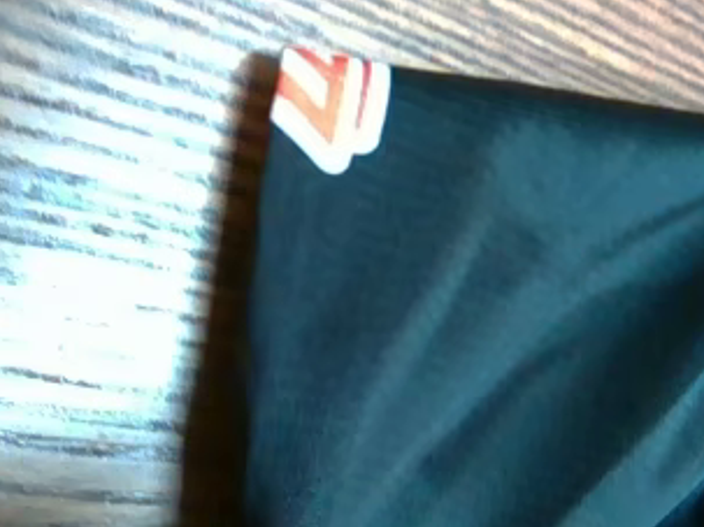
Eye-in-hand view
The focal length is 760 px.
**What's the camera's distance to the orange tag?
A. 0.05 m B. 0.21 m C. 0.10 m D. 0.02 m**
C

**Quick one: is the orange tag under 0.03 m wide?
A. No B. Yes**
B

